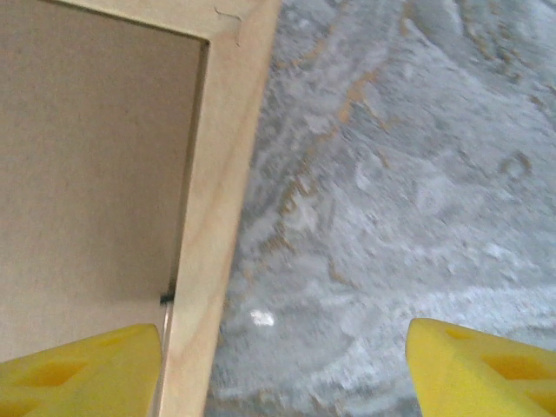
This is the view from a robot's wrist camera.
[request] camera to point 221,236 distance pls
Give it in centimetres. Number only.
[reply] 10.1
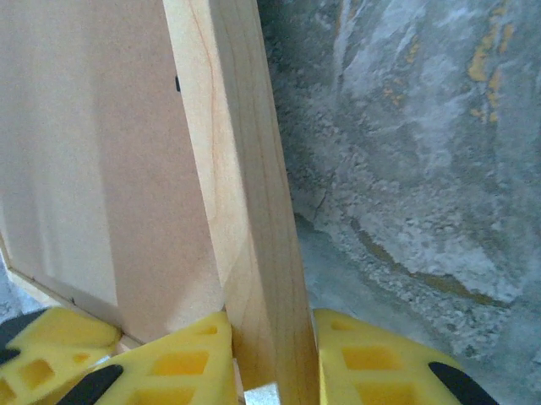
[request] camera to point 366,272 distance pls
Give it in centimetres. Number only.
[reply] 9.3
